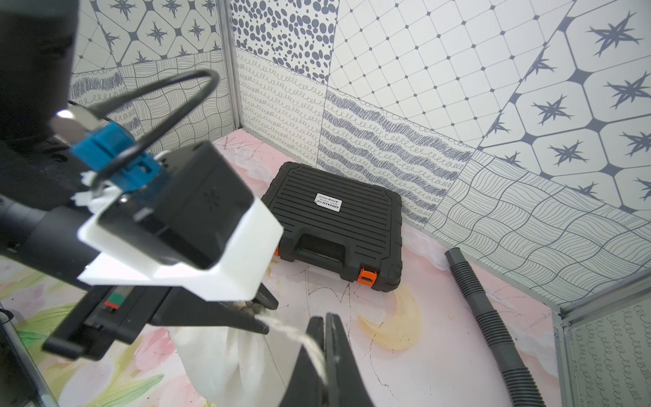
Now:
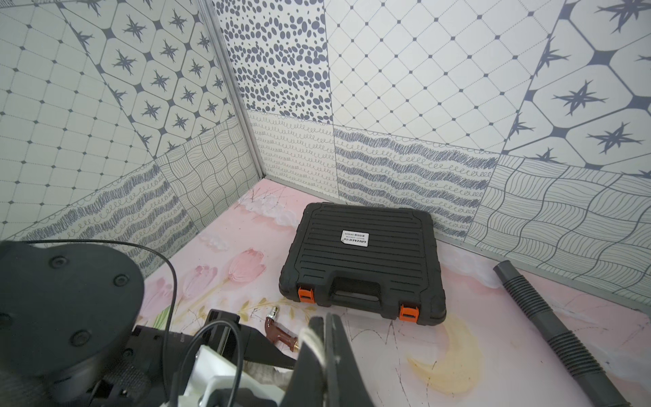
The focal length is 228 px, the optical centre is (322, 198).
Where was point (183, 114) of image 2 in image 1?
[162, 25]
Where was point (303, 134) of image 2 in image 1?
[294, 89]
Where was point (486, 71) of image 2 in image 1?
[484, 64]
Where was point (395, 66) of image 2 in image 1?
[403, 38]
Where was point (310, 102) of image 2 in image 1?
[309, 55]
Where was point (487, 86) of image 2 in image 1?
[481, 80]
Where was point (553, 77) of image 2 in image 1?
[538, 85]
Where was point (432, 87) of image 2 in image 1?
[432, 69]
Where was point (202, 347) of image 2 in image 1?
moved
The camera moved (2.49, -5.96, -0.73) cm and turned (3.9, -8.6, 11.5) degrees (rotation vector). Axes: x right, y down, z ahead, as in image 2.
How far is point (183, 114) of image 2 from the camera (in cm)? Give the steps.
In image 1: (162, 25)
Lens distortion: small, but non-square pixels can throw off triangulation
Depth ≈ 70.3 cm
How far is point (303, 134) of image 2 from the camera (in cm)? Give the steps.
In image 1: (294, 89)
Lens distortion: small, but non-square pixels can throw off triangulation
Depth ≈ 76.1 cm
